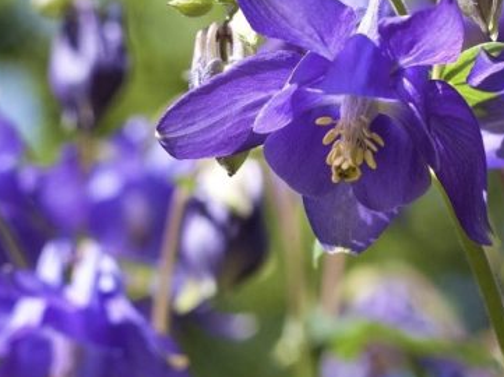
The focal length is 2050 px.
[INFO] the dark nodding flower at (342,109) camera distance: 0.394 meters
[INFO] deeper object, the spot at (271,101) vs the spot at (320,328): the spot at (320,328)
[INFO] true distance the spot at (335,226) to the dark nodding flower at (342,109): 0.023 meters
[INFO] 3D dist the spot at (355,38) to the spot at (271,101): 0.019 meters
[INFO] the spot at (335,226) depth value: 0.393 meters
[INFO] lens-to-spot at (355,38) distance: 0.371 meters
